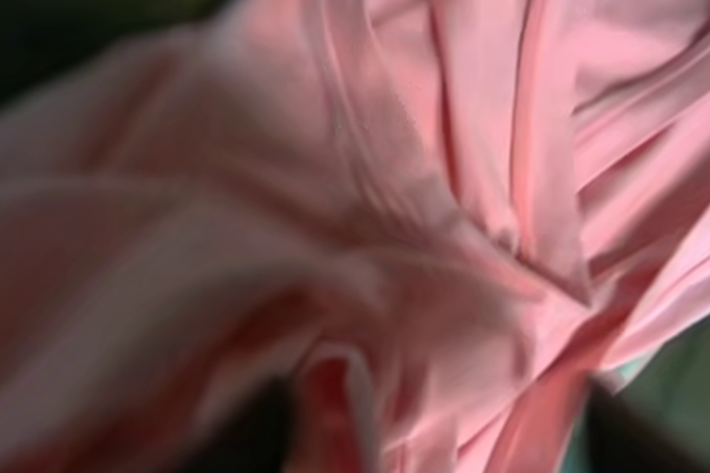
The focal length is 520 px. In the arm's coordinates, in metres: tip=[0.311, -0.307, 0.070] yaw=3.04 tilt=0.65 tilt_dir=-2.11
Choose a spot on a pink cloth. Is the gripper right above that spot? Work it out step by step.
Pink cloth: at (402, 190)
Going straight down, the gripper lands at: (374, 363)
Error right in the image ≈ 0.011 m
Error up in the image ≈ 0.049 m
Image right, in the arm's axes = (cos(yaw), sin(yaw)) = (cos(3.04), sin(3.04)) = (-0.995, 0.101)
Image up, in the arm's axes = (-sin(yaw), cos(yaw)) = (-0.101, -0.995)
Move = error right * image right + error up * image up = 0.011 * (-0.995, 0.101) + 0.049 * (-0.101, -0.995) = (-0.016, -0.048) m
Target = tip + move = (0.311, -0.307) + (-0.016, -0.048) = (0.295, -0.355) m
Distance to move = sqrt((-0.016)^2 + (-0.048)^2) = 0.051 m
Lined up (within 0.02 m)? 0.051 >= 0.02, so no
